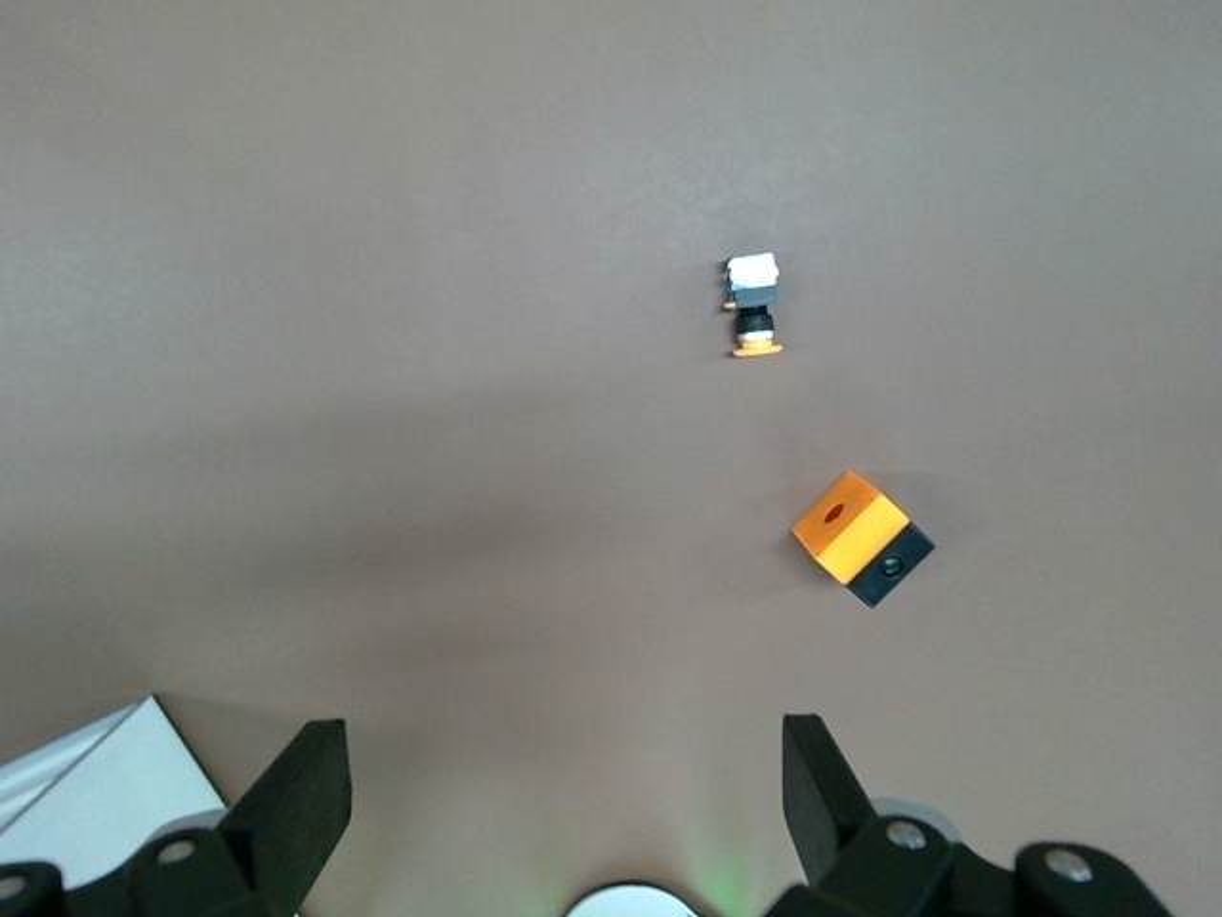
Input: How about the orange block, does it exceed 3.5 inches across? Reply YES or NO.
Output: NO
